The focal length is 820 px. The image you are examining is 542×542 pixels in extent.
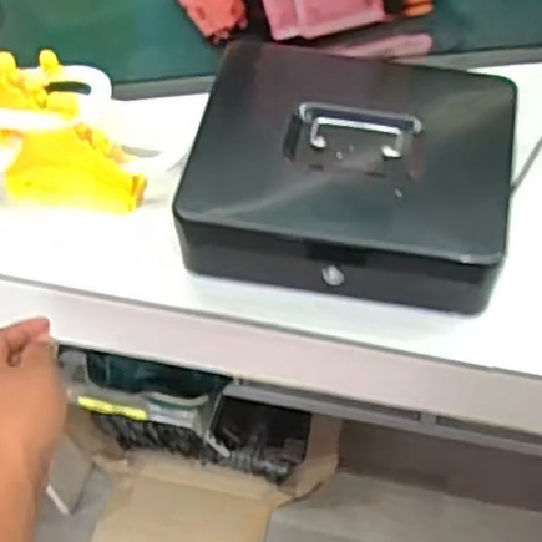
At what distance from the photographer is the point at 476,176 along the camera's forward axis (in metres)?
0.737

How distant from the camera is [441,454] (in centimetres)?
138.3

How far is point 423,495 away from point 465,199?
0.798 meters

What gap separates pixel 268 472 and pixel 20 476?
934 mm

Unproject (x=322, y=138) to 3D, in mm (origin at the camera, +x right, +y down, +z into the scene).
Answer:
(48, -121, 764)

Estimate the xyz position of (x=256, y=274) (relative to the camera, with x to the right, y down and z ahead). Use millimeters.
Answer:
(-13, 4, 749)

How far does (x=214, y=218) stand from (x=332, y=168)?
11.7 cm

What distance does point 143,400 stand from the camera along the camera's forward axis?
42.30 inches

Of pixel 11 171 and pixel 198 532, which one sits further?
pixel 198 532

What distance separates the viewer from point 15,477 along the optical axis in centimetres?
50.6

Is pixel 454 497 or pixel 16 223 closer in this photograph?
pixel 16 223

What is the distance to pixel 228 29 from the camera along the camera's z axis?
33.75 inches

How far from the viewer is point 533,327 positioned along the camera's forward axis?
0.739 m

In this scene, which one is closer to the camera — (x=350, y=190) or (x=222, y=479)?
(x=350, y=190)

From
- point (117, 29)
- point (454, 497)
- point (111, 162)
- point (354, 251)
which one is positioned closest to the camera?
point (354, 251)

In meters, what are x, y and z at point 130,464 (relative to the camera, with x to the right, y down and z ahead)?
(-0.251, 0.346, 1.455)

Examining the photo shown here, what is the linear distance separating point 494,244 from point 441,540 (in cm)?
82.0

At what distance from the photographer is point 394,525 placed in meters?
1.369

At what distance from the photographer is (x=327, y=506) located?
1387 mm

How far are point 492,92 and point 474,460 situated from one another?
77.6 cm

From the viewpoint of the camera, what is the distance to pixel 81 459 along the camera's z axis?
144.0cm

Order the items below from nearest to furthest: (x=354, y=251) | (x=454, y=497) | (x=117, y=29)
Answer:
1. (x=354, y=251)
2. (x=117, y=29)
3. (x=454, y=497)

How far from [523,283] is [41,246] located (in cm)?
48.6
